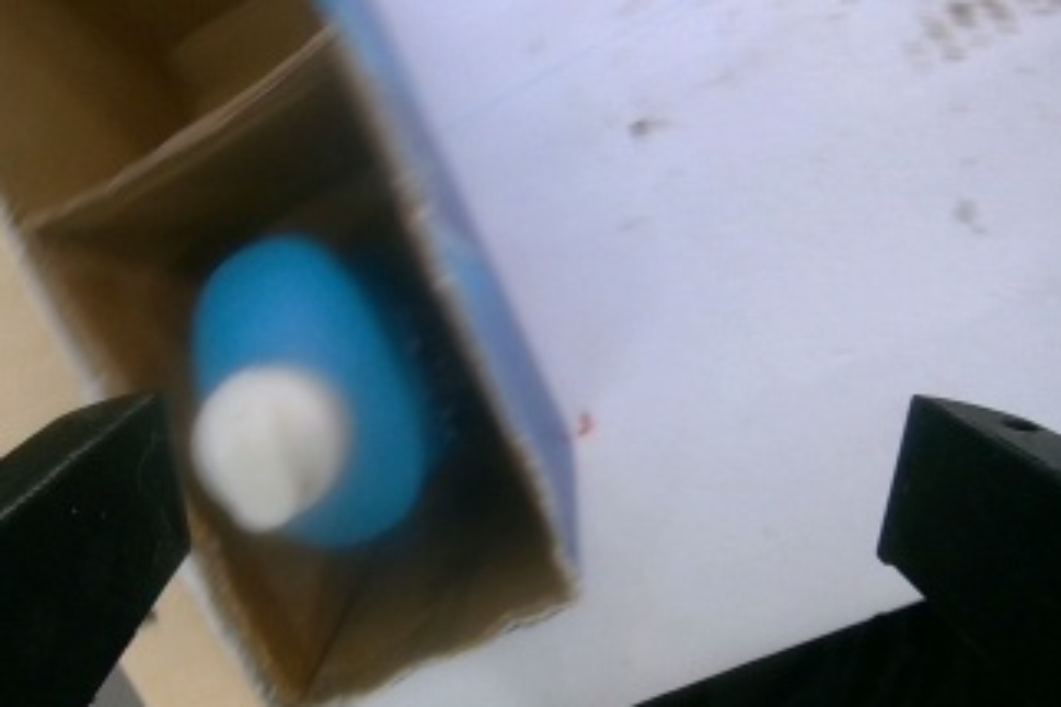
Question: What depth does the camera see the white cap at?
Answer: 14 centimeters.

Question: I need the width of the white cap.
Answer: 3 centimeters.

Question: The box and the blue bottle: which of them is farther from the lens?
Answer: The box.

